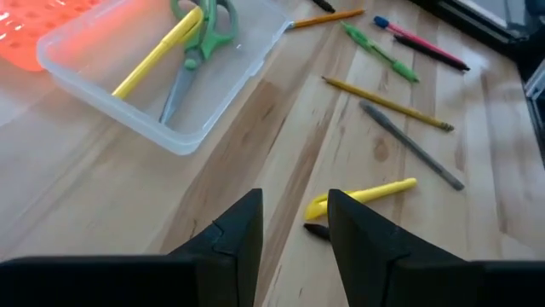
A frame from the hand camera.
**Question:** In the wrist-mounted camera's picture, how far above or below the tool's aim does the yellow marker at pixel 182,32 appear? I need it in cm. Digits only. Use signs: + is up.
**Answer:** 7.7

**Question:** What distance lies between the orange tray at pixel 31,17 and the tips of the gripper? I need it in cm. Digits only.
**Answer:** 29.7

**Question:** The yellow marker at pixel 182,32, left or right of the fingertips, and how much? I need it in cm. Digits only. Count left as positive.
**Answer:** 10.0

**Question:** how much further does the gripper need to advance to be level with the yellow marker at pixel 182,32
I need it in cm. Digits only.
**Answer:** 19.5

